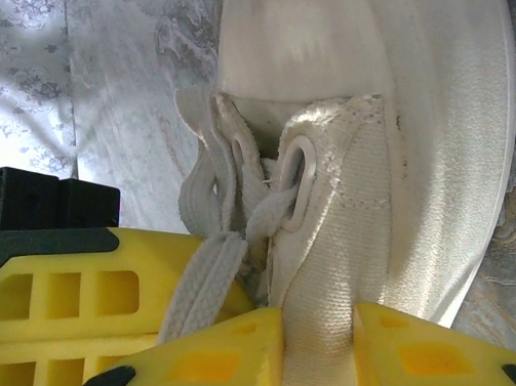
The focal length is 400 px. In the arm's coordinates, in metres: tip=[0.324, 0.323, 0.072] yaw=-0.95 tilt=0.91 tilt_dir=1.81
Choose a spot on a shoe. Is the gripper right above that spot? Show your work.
Shoe: at (352, 125)
Where the gripper would land: (318, 323)
Error right in the picture ≈ 0.008 m
Error up in the picture ≈ 0.046 m
Picture right, in the arm's axes = (cos(yaw), sin(yaw)) = (cos(-0.95), sin(-0.95)) = (0.582, -0.813)
Picture up, in the arm's axes = (-sin(yaw), cos(yaw)) = (0.813, 0.582)
Move = error right × picture right + error up × picture up = 0.008 × (0.582, -0.813) + 0.046 × (0.813, 0.582) = (0.042, 0.020) m
Target = tip + move = (0.324, 0.323) + (0.042, 0.020) = (0.366, 0.343) m
Length of the move = √(0.042² + 0.020²) = 0.047 m
Lined up (within 0.02 m)? 0.047 ≥ 0.02, so no
